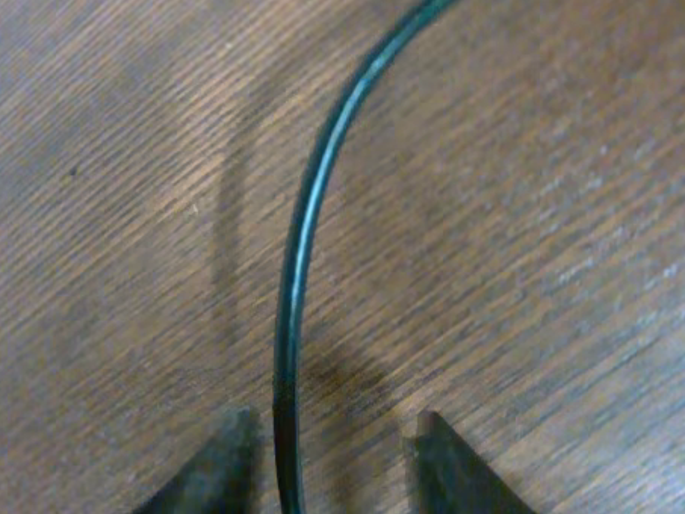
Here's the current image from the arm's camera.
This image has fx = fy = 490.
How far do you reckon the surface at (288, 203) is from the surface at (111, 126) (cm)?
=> Around 6.0 centimeters
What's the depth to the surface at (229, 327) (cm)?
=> Around 12.6 centimeters
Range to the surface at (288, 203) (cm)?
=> Around 12.7 centimeters
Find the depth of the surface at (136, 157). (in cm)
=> Around 13.8 centimeters
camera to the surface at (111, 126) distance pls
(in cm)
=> Around 14.1 centimeters
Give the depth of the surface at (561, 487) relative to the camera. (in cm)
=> Around 10.6 centimeters
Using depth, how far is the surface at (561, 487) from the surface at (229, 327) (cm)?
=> Around 8.5 centimeters
